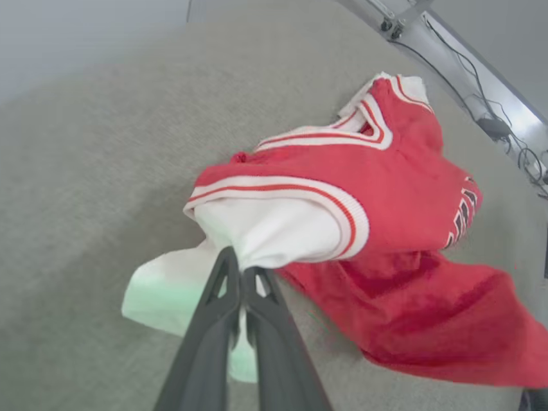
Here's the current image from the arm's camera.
Compute the depth of point (78, 372) in camera coordinates.
Answer:
0.16 m
Who's closer to the camera, point (20, 350) or point (129, 151)?
Answer:
point (20, 350)
How far off is point (78, 372) from point (20, 350)?
Answer:
0.03 m
Does point (326, 367) sit beyond the 0.4 m mark from the camera? Write 1 for yes and 0 for no.
Answer:
0
Check whether point (119, 210) lies at a greater depth than point (426, 56). Write 1 for yes and 0 for no.
Answer:
0
Estimate the real-world distance between point (347, 30) and point (426, 56).
Answer:
0.92 m
What's the distance to point (347, 30) from the camera position?
Answer:
0.46 m
Tell me how far it is between point (119, 210) and point (326, 367).
Answer:
0.18 m
